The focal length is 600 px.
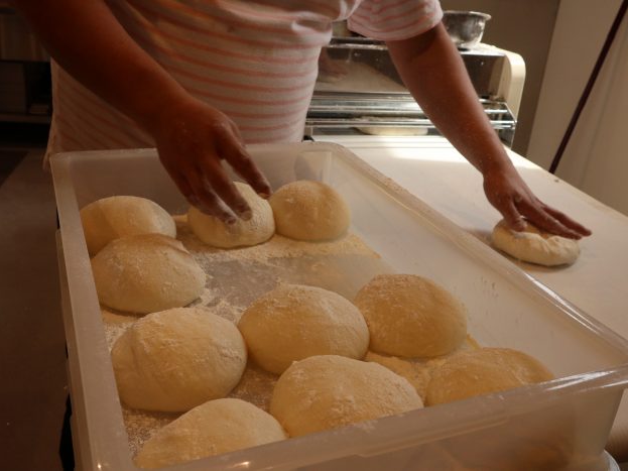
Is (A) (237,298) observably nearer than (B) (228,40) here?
Yes

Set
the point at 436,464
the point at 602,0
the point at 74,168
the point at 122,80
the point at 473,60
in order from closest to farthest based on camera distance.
the point at 436,464
the point at 122,80
the point at 74,168
the point at 473,60
the point at 602,0

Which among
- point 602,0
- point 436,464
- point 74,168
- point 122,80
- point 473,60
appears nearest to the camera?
point 436,464

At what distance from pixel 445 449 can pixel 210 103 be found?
80 centimetres

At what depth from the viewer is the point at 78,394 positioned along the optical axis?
0.54 metres

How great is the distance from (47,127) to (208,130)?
366cm

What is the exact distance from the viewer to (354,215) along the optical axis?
1180 mm

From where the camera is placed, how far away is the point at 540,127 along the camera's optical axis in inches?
129

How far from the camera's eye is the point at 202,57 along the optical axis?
3.52 feet

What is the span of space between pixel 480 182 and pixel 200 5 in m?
0.97

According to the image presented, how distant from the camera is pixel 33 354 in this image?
1984mm

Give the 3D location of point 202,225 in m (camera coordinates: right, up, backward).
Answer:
(-0.19, 0.02, -1.03)

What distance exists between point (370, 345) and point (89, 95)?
72 centimetres

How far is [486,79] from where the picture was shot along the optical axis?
210 centimetres

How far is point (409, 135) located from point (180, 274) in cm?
136

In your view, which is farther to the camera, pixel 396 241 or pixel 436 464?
pixel 396 241

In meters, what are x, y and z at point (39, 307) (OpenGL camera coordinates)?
(-1.04, -0.27, -2.24)

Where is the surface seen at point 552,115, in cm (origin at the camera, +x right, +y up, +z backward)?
(126, 63, -318)

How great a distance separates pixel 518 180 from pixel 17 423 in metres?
1.50

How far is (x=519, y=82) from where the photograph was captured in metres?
2.05

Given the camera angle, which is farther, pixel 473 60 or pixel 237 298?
pixel 473 60

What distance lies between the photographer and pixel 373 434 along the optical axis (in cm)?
48

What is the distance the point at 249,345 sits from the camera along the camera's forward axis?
77 cm
